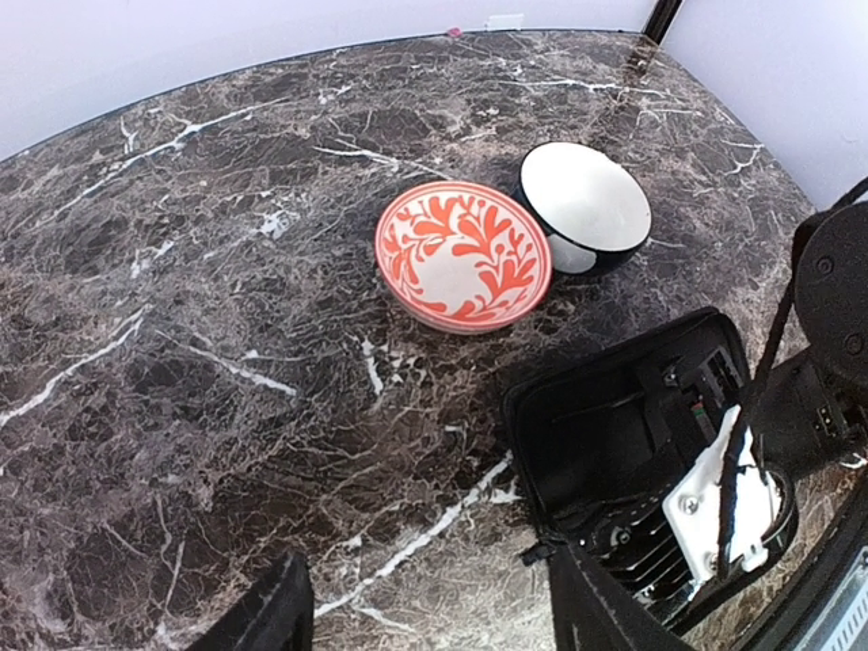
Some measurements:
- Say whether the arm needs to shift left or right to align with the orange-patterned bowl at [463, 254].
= right
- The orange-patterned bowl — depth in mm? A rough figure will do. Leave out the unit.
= 338
